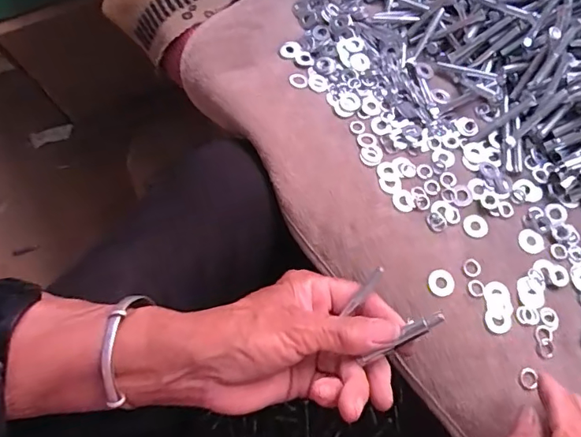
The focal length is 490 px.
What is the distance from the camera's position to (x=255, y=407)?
304mm

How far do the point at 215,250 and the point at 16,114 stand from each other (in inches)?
30.30

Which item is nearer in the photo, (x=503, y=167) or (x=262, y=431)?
(x=503, y=167)

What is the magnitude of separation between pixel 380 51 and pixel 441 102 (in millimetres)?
68

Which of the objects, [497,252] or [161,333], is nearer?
[161,333]

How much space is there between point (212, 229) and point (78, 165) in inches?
27.22

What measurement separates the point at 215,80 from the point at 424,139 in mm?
175

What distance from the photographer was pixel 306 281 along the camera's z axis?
317mm

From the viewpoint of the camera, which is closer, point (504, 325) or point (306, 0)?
point (504, 325)

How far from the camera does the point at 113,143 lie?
96.9cm

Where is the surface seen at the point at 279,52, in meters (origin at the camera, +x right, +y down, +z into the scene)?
(-0.009, -0.144, 0.410)

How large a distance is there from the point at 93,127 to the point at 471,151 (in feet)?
2.64

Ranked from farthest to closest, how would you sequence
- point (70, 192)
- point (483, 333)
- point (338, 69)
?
point (70, 192), point (338, 69), point (483, 333)

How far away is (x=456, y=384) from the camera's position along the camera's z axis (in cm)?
30.9

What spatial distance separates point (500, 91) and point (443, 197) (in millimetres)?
102

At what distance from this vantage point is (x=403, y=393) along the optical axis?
2.380 feet

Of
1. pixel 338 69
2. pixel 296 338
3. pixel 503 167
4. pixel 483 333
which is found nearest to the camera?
pixel 296 338

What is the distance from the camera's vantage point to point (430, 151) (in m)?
0.37

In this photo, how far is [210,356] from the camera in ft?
0.92

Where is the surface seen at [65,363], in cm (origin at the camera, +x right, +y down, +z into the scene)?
(-11.7, 7.4, 28.7)

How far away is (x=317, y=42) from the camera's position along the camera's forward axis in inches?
16.26

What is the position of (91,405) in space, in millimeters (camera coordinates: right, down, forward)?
(-109, 102, 305)

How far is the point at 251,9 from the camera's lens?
1.399 feet
